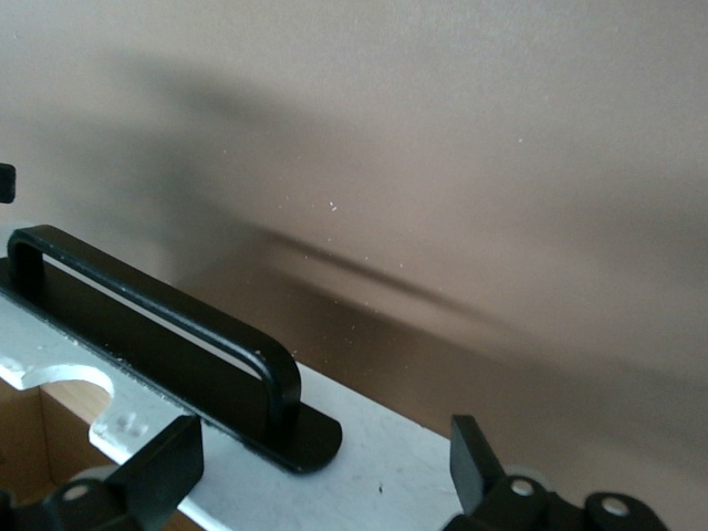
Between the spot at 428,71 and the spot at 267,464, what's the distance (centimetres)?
19.8 cm
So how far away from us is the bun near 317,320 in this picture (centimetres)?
no bun in view
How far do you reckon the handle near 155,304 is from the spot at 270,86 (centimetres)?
17.0 cm
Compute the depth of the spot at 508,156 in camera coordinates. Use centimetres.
21.9 cm
